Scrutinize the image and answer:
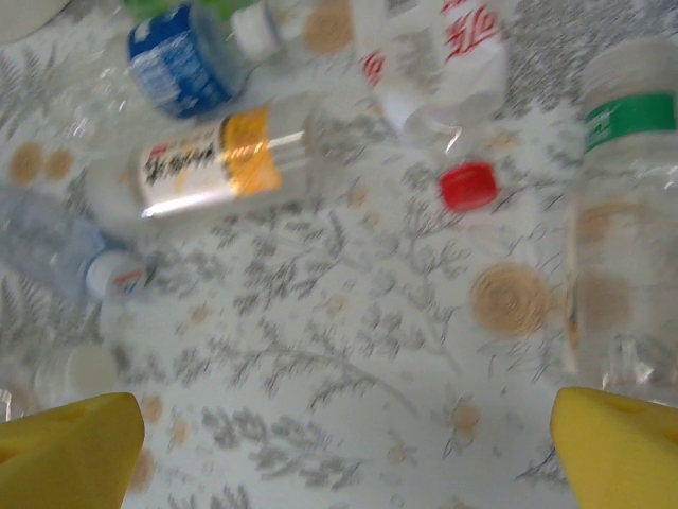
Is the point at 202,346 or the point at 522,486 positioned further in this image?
the point at 202,346

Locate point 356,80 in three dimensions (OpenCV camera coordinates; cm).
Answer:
(1.0, -11.6, 27.5)

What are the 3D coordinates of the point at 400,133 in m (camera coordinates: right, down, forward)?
(0.035, -0.071, 0.244)

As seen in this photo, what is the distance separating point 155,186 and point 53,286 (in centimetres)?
11.1

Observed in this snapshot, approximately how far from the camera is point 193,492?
0.825 ft

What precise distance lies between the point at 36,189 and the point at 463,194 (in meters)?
0.352

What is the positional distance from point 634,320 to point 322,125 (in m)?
0.210

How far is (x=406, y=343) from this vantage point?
0.759 feet

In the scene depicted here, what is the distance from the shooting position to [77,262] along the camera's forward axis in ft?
0.864

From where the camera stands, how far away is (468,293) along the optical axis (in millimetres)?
226

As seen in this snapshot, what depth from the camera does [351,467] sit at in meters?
0.227

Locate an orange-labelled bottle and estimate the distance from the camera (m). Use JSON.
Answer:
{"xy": [211, 158], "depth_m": 0.226}

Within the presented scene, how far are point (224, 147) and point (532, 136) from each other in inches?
6.78

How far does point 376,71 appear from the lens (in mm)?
242

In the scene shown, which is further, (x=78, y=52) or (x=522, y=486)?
(x=78, y=52)

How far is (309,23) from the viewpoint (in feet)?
0.971

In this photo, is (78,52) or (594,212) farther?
(78,52)

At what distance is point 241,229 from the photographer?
0.914 feet
